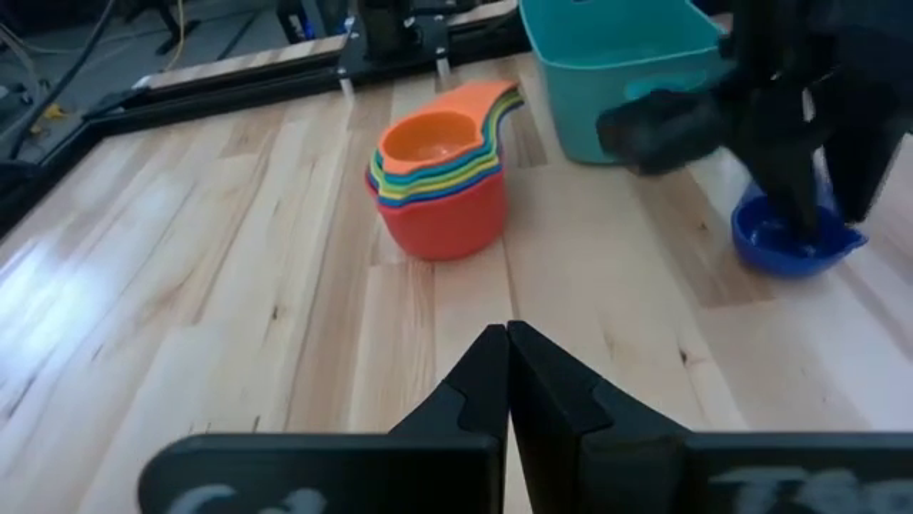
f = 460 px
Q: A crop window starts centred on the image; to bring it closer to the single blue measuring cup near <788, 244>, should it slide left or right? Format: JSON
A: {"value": "right"}
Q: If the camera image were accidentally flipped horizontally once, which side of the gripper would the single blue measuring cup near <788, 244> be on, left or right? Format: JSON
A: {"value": "left"}
